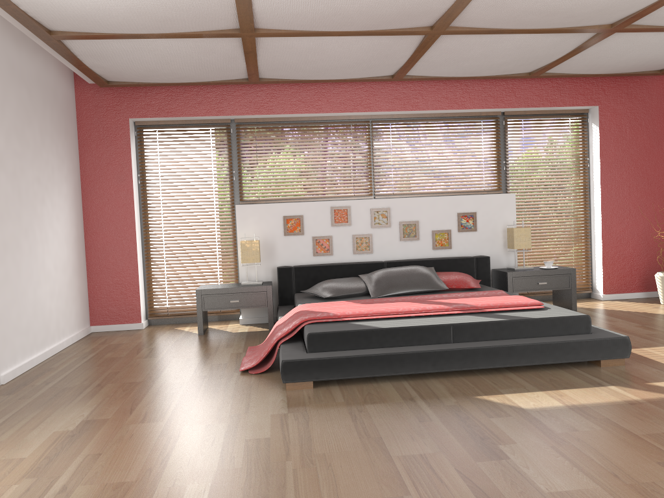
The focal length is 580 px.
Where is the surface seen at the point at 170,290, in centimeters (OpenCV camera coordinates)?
(-168, 43, 597)

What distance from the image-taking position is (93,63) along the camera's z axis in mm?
4673

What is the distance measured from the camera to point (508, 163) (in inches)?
248

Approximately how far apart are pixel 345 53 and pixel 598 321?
3.18 metres

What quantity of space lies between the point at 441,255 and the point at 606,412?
10.7ft

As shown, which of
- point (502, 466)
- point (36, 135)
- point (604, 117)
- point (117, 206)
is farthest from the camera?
point (604, 117)

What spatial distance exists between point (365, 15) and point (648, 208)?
4.25 m

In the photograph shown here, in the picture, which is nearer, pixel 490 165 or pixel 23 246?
pixel 23 246

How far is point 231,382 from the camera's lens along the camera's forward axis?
143 inches

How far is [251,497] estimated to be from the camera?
6.85ft

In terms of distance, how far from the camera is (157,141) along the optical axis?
5.95 metres

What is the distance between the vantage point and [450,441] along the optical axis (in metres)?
2.52

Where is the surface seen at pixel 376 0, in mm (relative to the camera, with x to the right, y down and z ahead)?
(271, -1512, 3506)

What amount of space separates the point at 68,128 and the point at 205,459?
4060mm

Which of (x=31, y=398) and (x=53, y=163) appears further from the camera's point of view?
(x=53, y=163)

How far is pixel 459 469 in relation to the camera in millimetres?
2239

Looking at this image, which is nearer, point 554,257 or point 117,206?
point 117,206

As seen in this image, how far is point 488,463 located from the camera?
229 cm

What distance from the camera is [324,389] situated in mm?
3402

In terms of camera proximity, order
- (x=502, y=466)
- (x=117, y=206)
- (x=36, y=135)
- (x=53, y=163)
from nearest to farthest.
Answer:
1. (x=502, y=466)
2. (x=36, y=135)
3. (x=53, y=163)
4. (x=117, y=206)

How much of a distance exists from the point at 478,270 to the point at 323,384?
2849 mm

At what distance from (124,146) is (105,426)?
3.49 m

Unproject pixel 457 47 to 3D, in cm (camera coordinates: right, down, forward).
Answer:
(102, -164, 468)
